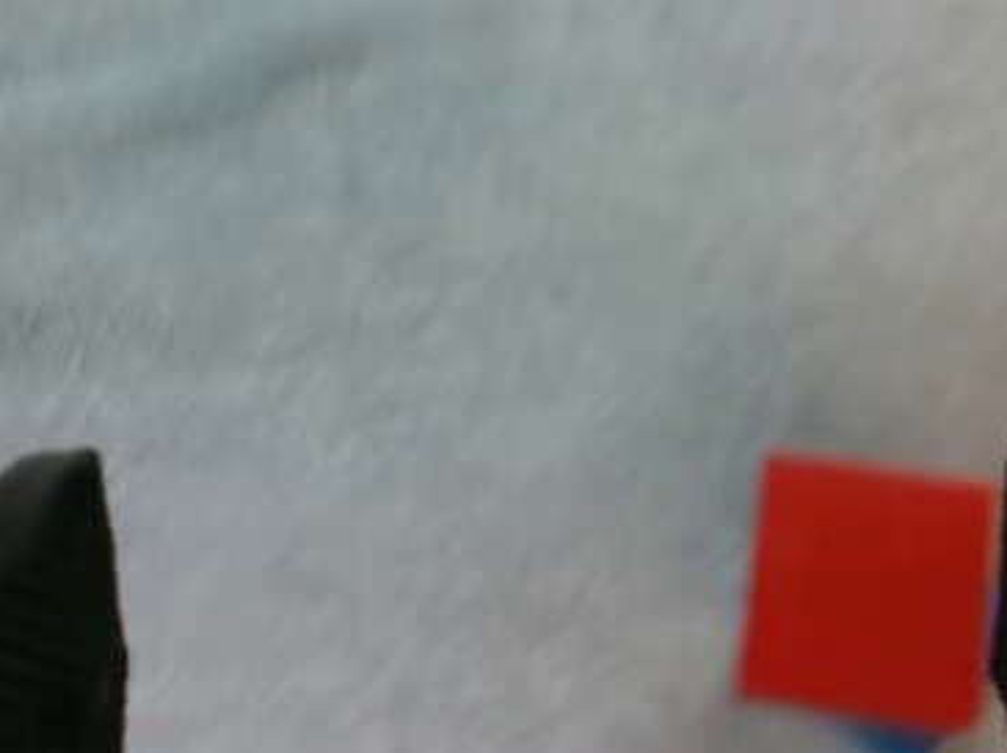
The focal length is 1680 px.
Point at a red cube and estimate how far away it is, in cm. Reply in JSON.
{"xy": [873, 591], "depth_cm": 28.6}
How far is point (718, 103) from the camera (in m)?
0.397
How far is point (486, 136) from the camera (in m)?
0.400
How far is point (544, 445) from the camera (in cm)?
37.7
